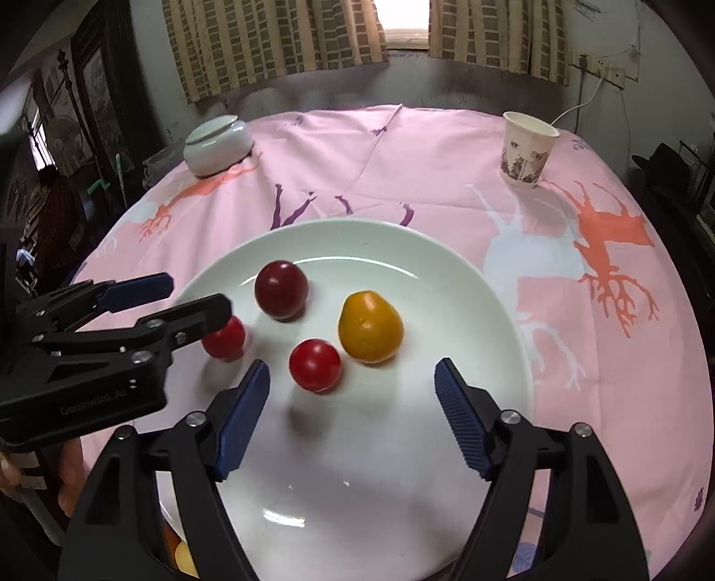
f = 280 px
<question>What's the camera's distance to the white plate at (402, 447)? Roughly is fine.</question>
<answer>approximately 0.14m</answer>
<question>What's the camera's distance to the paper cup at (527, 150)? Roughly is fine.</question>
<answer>approximately 0.24m</answer>
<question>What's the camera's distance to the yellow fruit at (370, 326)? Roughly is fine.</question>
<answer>approximately 0.15m</answer>
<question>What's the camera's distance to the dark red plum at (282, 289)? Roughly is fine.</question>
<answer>approximately 0.18m</answer>
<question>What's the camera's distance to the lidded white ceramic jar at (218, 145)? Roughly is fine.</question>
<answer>approximately 0.39m</answer>
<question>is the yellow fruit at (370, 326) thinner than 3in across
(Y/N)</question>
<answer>Y</answer>
